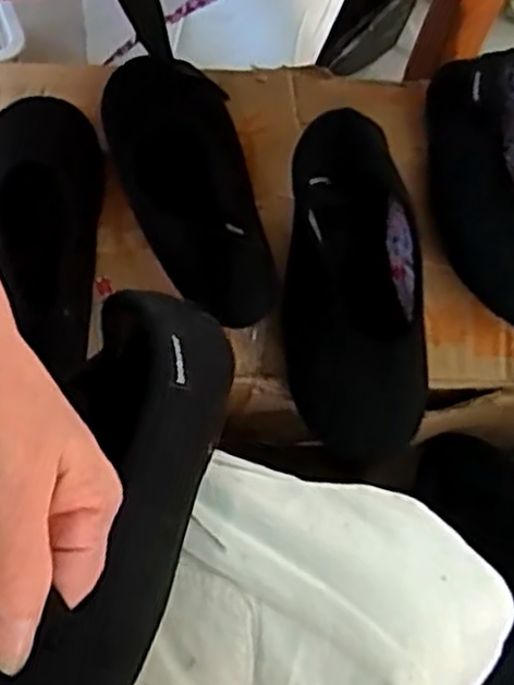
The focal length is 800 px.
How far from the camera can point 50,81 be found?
2.249ft

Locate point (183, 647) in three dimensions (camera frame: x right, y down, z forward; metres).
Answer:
(-0.035, 0.138, 0.382)

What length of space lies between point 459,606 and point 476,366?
260 mm

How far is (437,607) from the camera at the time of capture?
40.6cm

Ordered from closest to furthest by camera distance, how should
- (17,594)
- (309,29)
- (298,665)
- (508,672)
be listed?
(17,594), (298,665), (508,672), (309,29)

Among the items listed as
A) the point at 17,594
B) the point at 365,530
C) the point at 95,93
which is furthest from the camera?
the point at 95,93

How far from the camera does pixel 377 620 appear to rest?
0.388 meters

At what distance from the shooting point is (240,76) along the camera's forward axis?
0.732m

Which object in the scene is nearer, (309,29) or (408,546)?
(408,546)

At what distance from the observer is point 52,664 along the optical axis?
27.8 centimetres

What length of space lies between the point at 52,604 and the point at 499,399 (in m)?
0.440

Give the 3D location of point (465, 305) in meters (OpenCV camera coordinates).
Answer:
(0.159, -0.031, 0.640)

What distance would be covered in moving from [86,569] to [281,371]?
0.346m

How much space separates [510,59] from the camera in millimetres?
675

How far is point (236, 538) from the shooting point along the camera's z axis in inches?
15.49

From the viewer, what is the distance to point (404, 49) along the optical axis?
111.8cm

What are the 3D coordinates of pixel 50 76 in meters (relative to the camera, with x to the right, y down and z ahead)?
(-0.188, -0.242, 0.690)

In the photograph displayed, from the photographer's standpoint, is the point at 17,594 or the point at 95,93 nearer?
the point at 17,594

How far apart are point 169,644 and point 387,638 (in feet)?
0.323

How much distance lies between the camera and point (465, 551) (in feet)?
1.429

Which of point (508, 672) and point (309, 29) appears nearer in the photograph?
point (508, 672)

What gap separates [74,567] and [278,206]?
40.8cm

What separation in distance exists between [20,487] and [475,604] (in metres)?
0.251
